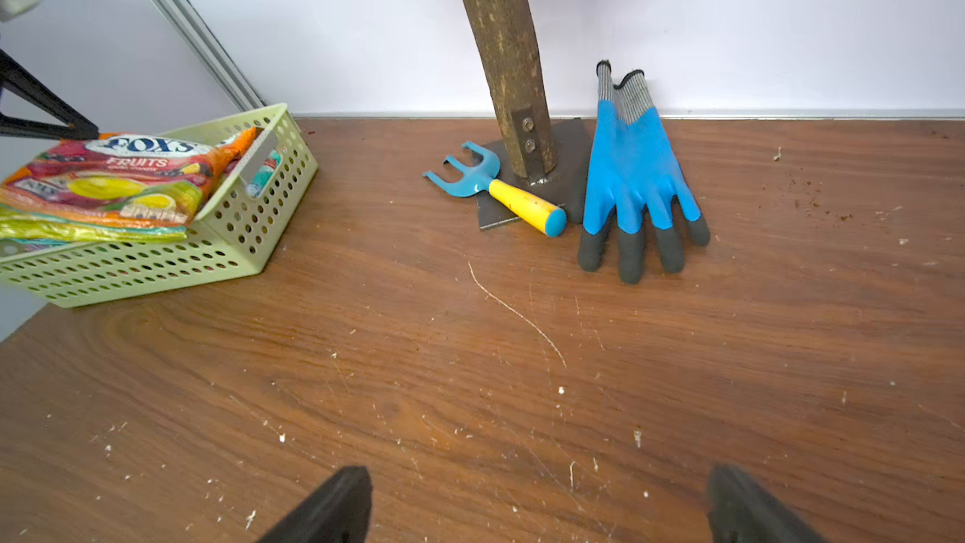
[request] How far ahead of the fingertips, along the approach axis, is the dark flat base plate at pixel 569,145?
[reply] roughly 38.7 cm
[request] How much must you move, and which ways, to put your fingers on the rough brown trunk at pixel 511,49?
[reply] left: 1.3 cm, up: 11.1 cm, forward: 29.5 cm
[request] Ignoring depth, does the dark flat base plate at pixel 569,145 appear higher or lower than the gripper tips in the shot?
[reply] higher
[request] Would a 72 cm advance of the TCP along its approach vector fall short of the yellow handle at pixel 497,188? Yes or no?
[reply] no
